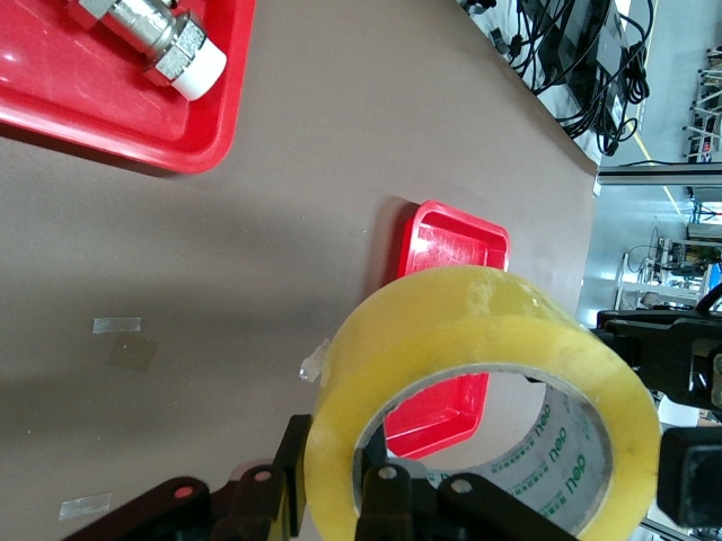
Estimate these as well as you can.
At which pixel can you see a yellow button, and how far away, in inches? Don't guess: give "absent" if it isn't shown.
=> absent
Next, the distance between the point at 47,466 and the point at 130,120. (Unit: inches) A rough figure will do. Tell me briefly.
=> About 9 inches.
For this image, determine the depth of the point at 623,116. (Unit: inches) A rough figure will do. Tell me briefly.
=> Approximately 38 inches.
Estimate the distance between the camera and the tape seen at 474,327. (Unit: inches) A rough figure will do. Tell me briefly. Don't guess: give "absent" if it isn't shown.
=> Roughly 5 inches from the viewpoint.
